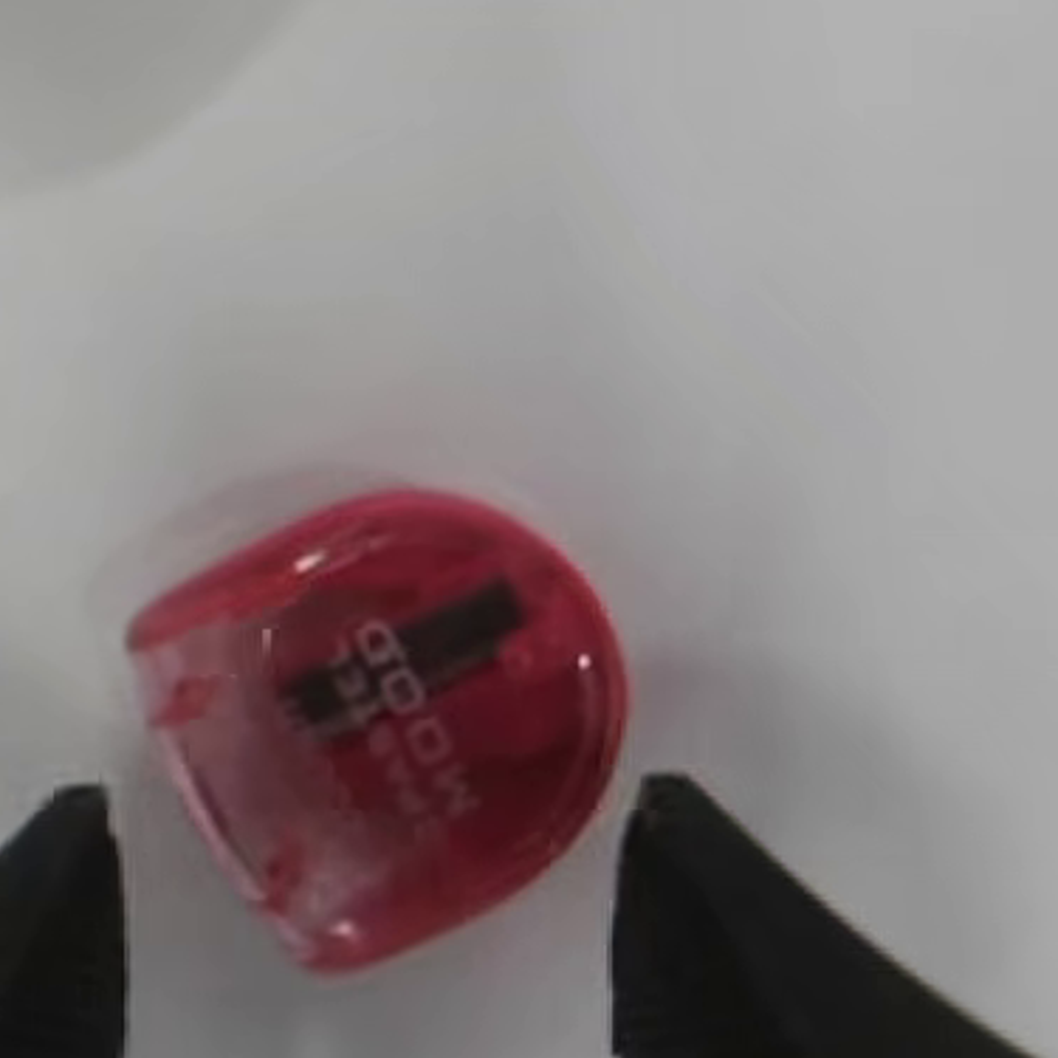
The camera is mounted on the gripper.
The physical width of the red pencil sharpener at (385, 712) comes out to 4.1 centimeters.
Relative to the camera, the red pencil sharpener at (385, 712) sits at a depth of 11.7 centimeters.
